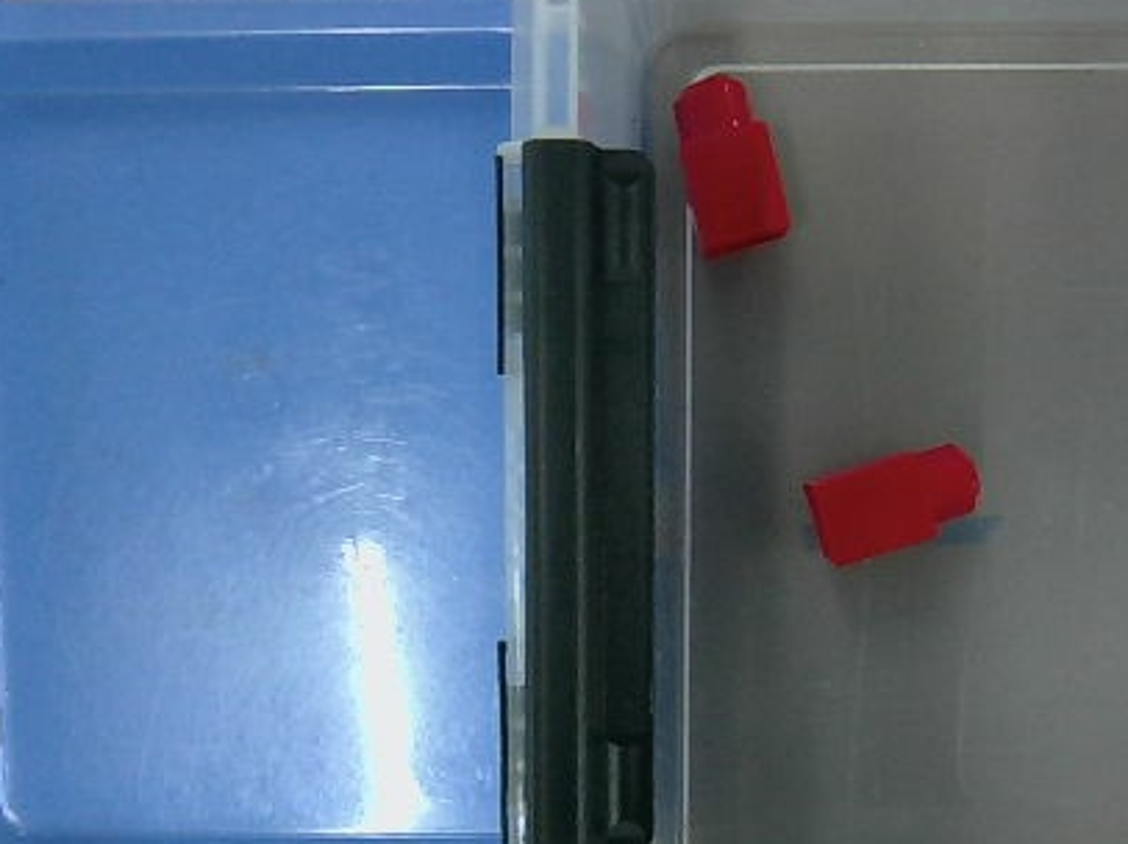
Q1. In the real world, how long is the small red plastic block near (882, 506)?
A1. 6 centimeters end to end.

Q2. Ignore everything else; how wide is the small red plastic block near (882, 506)?
A2. It measures about 3 centimeters.

